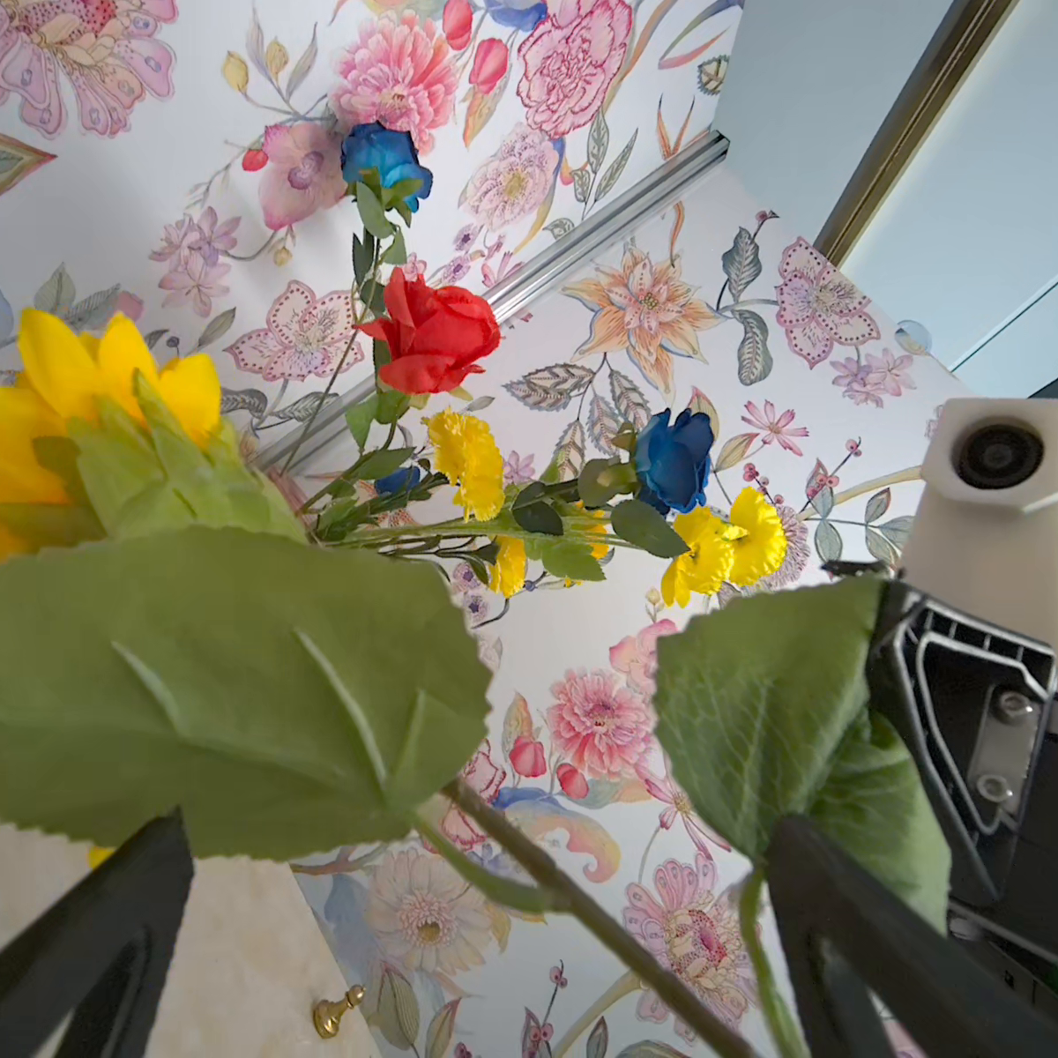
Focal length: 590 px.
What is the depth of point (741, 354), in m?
0.784
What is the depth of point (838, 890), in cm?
7.8
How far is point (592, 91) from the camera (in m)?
0.656
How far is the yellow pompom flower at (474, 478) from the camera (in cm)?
38.1
